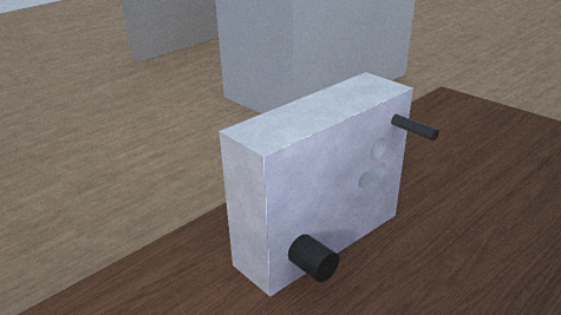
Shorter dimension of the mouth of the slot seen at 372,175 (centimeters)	2.0 centimetres
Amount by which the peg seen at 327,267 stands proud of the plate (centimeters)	4.3 centimetres
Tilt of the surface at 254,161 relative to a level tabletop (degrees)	90°
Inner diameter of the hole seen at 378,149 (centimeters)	2.8 centimetres
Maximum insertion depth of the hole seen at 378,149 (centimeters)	1.4 centimetres
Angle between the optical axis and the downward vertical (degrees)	60°
